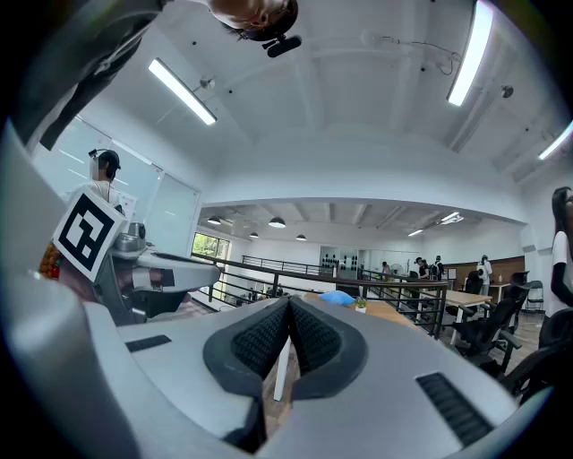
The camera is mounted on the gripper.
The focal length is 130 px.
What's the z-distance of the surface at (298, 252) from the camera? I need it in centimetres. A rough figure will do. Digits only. 785
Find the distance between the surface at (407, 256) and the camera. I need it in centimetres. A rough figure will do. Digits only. 572
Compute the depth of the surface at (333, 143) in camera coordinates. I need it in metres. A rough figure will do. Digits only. 2.25
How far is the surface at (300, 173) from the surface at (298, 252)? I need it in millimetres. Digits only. 6037
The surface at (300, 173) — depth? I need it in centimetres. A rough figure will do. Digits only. 227
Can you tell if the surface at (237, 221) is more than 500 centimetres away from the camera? Yep
